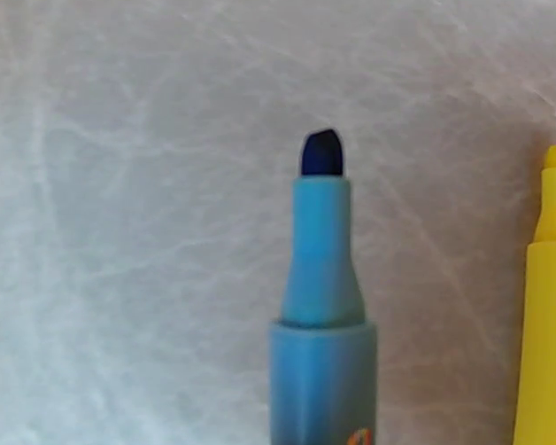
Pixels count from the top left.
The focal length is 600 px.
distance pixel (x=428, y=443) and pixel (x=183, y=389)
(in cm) 6.6 cm
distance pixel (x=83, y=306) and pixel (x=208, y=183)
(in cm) 5.1 cm
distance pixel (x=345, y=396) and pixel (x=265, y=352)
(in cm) 8.1 cm
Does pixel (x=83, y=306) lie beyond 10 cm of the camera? Yep
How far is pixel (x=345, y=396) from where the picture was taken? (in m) 0.075 m
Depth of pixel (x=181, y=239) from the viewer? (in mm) 163 mm
